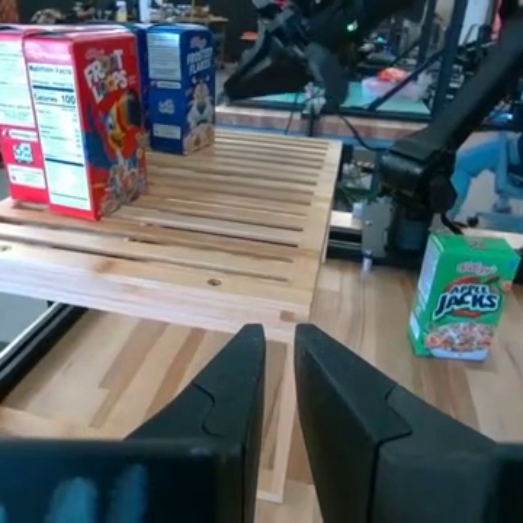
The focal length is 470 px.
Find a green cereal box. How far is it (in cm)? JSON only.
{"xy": [468, 262], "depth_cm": 43.6}
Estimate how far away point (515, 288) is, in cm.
62.1
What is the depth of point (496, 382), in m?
0.456
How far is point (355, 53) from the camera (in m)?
0.481
